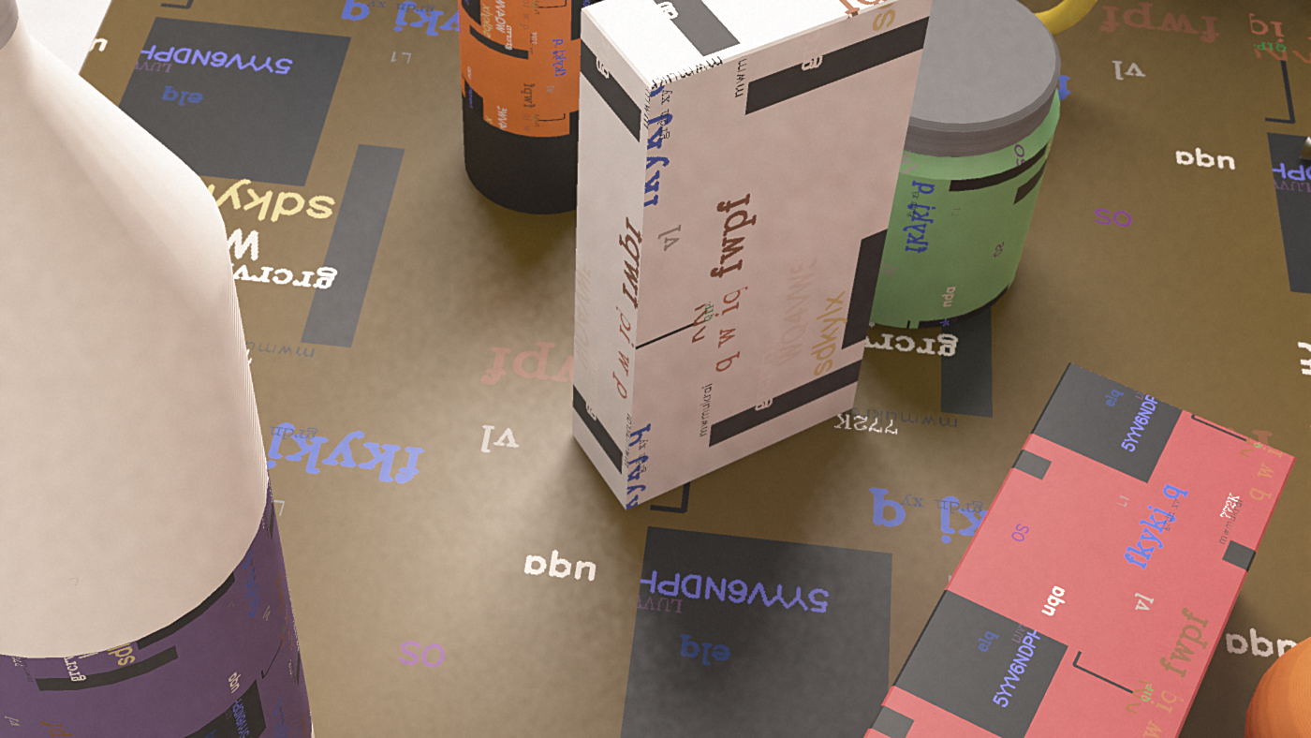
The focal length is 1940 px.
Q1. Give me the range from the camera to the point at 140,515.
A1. The camera sees the point at 140,515 at a depth of 0.397 meters.

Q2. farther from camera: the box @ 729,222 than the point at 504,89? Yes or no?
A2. No.

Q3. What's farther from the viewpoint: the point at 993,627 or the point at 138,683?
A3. Comparing the point at 993,627 with the point at 138,683, the object at greater depth is the point at 993,627.

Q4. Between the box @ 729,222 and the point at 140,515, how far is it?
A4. A straight line from the point at 140,515 to the box @ 729,222 would be 0.220 meters long.

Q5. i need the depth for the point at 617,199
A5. The camera is separated from the point at 617,199 by 0.550 meters.

